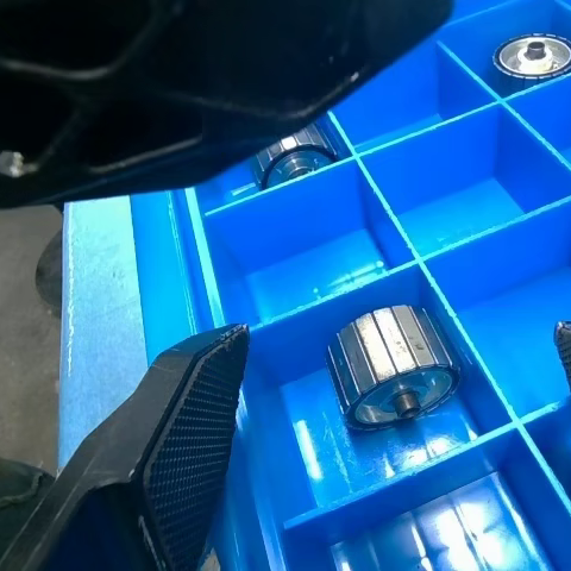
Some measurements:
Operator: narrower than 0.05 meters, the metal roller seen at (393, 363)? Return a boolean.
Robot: true
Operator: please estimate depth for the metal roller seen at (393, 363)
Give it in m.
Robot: around 0.118 meters
